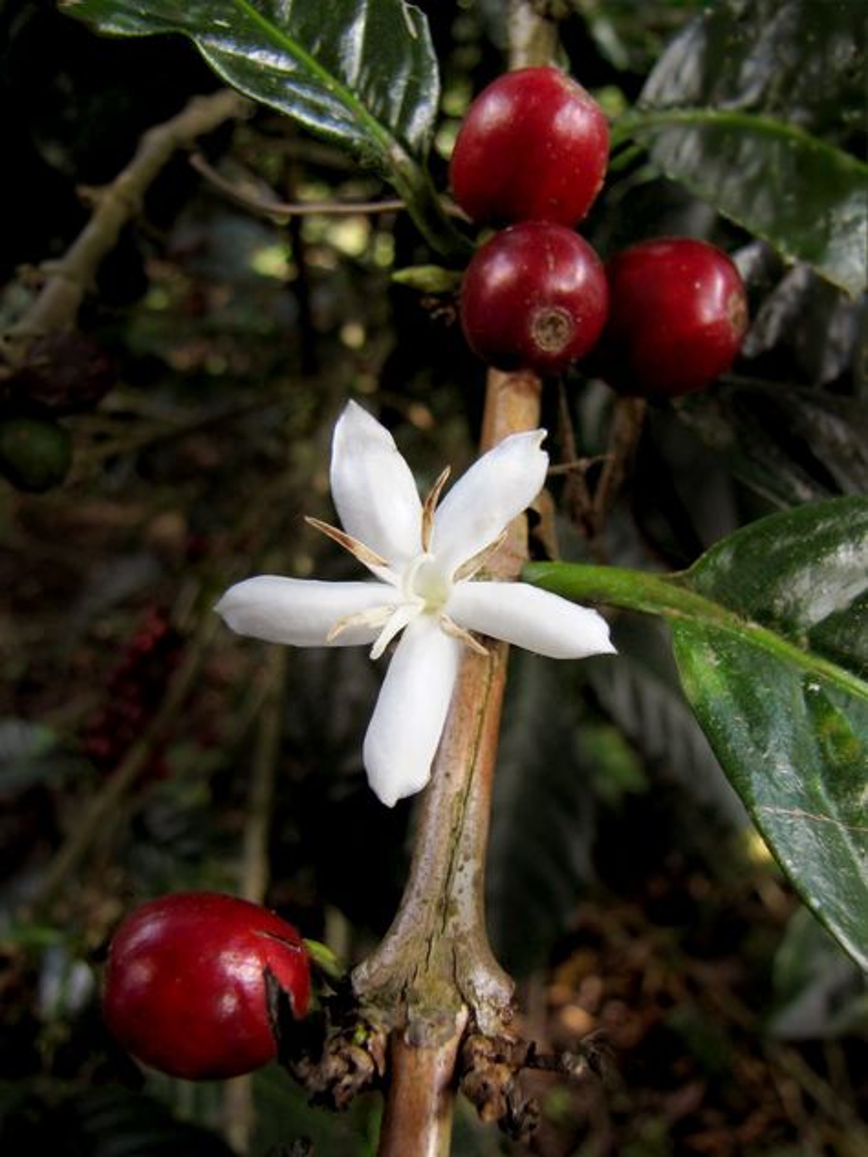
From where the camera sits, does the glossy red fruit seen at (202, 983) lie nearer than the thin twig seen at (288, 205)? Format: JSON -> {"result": true}
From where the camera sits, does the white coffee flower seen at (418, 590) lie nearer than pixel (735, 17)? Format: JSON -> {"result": true}
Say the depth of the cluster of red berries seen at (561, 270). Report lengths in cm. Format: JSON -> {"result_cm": 12.5}
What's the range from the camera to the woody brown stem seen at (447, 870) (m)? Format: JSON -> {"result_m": 0.110}
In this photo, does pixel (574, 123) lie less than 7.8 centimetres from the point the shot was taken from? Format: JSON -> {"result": false}
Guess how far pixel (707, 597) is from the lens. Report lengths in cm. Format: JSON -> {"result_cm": 12.3}
